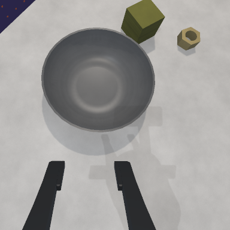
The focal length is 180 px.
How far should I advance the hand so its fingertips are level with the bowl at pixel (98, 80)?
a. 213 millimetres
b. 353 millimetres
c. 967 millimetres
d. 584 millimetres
a
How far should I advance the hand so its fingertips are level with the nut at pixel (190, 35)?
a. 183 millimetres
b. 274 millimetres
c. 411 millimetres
b
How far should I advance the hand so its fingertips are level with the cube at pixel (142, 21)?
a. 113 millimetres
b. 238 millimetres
b
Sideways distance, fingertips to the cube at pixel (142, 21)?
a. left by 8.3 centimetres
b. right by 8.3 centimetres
b
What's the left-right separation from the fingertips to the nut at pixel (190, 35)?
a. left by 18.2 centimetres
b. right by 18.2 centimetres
b
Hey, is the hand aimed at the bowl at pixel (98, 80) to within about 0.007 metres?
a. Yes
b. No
b
